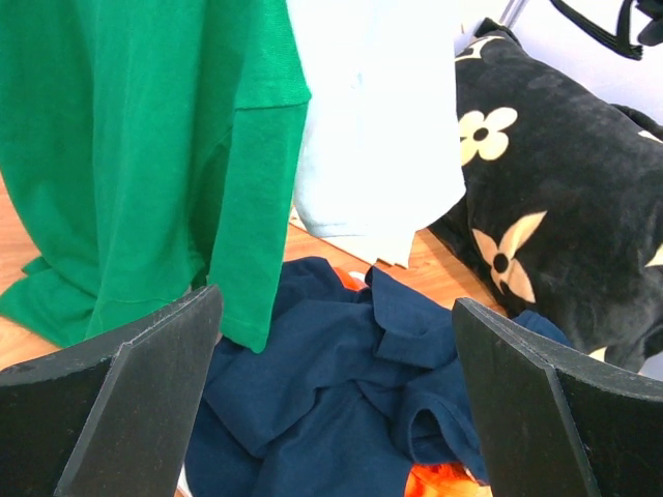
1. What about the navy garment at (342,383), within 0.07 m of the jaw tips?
Nope
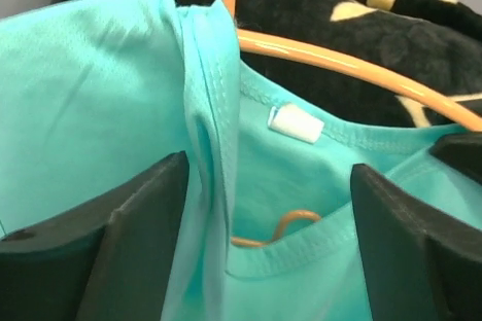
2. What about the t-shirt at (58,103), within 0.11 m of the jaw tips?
Yep
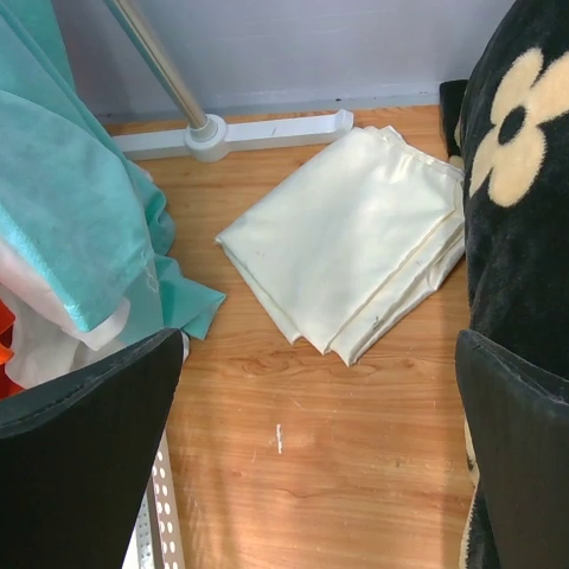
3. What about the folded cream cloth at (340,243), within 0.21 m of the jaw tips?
Nope
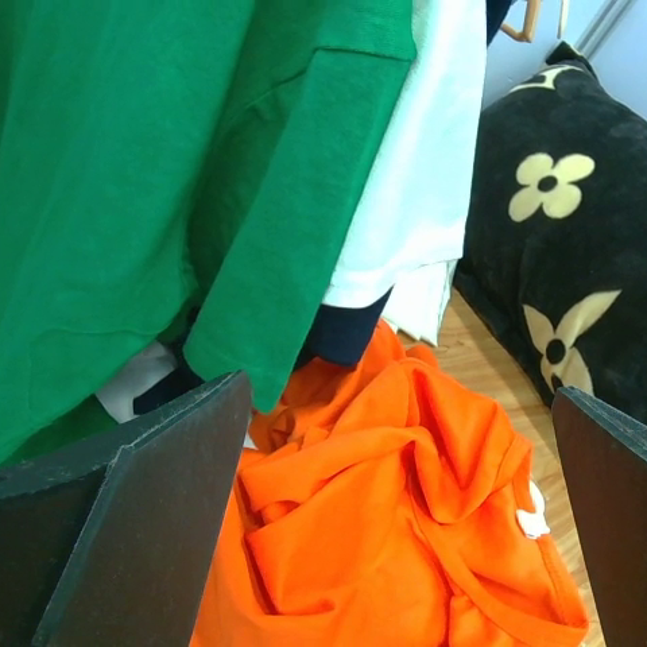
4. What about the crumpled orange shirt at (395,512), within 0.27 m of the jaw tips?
Yep
